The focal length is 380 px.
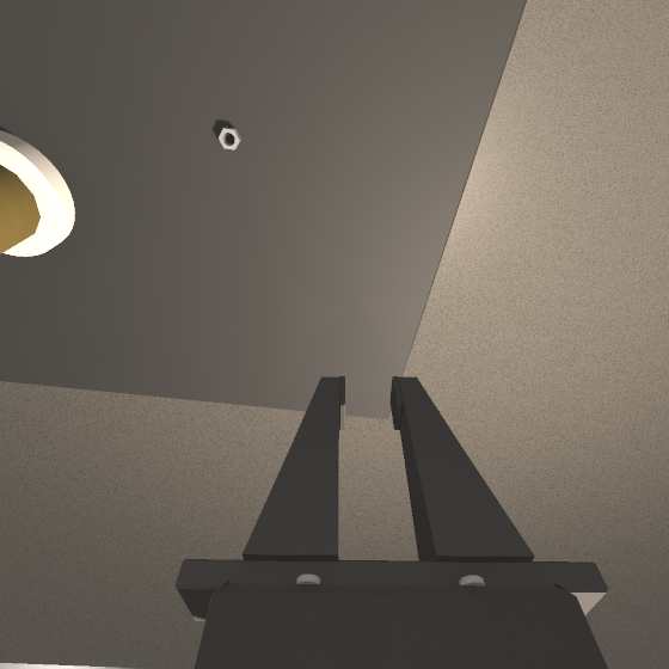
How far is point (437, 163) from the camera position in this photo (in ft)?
0.93

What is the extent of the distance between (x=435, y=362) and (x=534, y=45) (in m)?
0.91

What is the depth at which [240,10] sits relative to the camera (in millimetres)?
234

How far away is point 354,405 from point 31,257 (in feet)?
1.09

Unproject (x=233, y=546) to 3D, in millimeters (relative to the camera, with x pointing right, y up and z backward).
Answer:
(-561, -1179, -2129)

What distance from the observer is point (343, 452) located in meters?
1.66

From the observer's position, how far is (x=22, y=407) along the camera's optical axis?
149.2 centimetres

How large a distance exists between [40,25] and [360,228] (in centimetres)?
24.1

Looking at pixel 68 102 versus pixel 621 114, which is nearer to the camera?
pixel 68 102

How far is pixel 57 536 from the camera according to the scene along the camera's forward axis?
81.16 inches

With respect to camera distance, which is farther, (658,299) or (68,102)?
(658,299)

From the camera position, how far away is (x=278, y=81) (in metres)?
0.26

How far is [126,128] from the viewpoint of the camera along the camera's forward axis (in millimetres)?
270

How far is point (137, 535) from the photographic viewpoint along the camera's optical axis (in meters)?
2.06

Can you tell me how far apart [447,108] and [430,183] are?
50 mm

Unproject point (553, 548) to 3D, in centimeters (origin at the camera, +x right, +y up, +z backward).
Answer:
(123.7, -121.0, -216.0)
